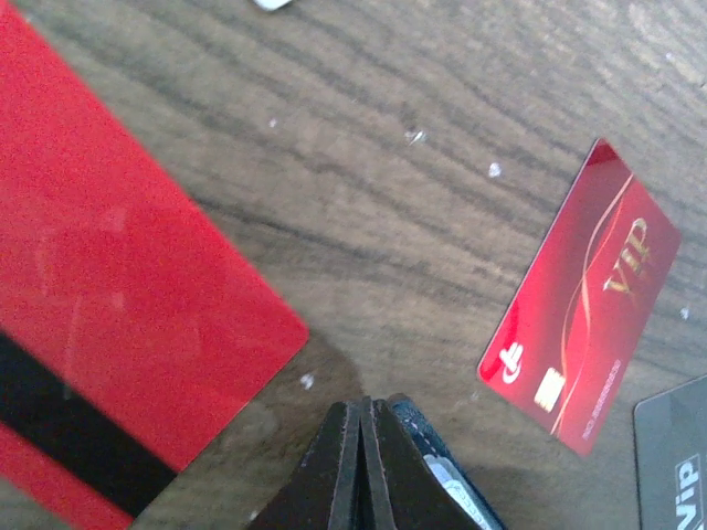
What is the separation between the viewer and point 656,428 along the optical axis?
0.484 feet

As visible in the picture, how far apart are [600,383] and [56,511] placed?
14.2 centimetres

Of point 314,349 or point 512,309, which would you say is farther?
point 512,309

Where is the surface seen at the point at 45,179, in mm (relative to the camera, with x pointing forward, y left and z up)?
(74, 54, 15)

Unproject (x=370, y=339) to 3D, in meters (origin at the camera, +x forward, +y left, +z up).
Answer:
(0.101, -0.003, -0.016)

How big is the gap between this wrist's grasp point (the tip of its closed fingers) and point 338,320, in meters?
0.024

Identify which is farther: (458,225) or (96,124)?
(458,225)

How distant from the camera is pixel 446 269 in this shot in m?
0.110

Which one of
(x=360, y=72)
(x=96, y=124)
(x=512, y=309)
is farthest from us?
(x=512, y=309)

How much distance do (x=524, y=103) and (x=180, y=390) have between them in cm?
11.3

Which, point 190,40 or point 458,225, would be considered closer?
point 190,40

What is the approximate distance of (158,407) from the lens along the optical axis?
8.2cm

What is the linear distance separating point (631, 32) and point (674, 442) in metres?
0.141

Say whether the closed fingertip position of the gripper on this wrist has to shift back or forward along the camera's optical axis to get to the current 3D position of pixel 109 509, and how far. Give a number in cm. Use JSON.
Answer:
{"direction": "back", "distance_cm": 1.7}

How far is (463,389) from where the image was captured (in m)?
0.112

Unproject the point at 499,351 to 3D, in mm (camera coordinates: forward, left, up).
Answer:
(117, -38, -22)

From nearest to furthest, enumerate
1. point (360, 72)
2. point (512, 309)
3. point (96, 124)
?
point (96, 124) < point (360, 72) < point (512, 309)

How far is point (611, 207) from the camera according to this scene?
0.136 metres

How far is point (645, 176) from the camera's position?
144 millimetres

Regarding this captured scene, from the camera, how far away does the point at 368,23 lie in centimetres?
10.0

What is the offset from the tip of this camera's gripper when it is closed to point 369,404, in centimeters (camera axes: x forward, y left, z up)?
(0.1, -0.2, 0.5)

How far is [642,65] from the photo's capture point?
0.469ft

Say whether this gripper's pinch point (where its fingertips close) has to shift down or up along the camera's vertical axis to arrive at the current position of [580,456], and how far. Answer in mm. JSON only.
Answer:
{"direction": "down", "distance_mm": 23}

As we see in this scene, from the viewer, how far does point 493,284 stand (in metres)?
0.116

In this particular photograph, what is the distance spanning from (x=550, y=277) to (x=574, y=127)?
0.152 ft

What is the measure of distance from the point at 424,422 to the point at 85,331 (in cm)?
7.5
